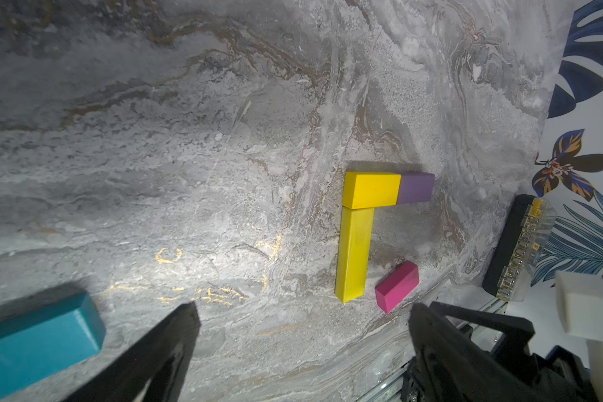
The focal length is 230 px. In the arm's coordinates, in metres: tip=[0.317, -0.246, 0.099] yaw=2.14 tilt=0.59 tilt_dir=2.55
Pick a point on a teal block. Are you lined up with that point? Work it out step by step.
Teal block: pixel (39, 337)
Spot straight below the gripper: (242, 238)
Offset right in the picture ≈ -0.105 m
Offset up in the picture ≈ -0.019 m
Picture right, in the arm's axes = (cos(yaw), sin(yaw)) = (cos(2.14), sin(2.14)) = (-0.539, 0.842)
Picture up, in the arm's axes = (-sin(yaw), cos(yaw)) = (-0.842, -0.539)
Move = offset right * picture right + offset up * picture up = -0.105 * (-0.539, 0.842) + (-0.019) * (-0.842, -0.539) = (0.073, -0.078) m
Target = tip + move = (0.317, -0.246) + (0.073, -0.078) = (0.390, -0.324) m
Length of the move = sqrt(0.073^2 + (-0.078)^2) = 0.107 m
Lined up (within 0.02 m)? 0.107 >= 0.02, so no
